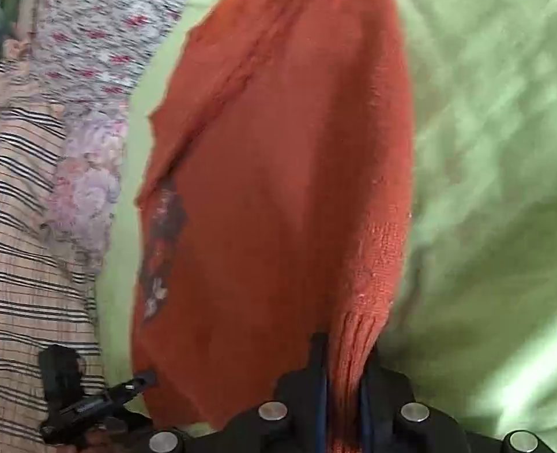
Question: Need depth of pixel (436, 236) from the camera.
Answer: 105 millimeters

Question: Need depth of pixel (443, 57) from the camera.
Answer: 121 millimeters

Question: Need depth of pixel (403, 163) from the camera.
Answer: 118 millimeters

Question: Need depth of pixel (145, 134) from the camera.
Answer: 718 millimeters

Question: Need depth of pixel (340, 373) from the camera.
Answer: 105 millimeters

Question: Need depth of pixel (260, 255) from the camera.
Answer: 229 millimeters

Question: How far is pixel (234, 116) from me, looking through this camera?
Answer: 355 millimeters

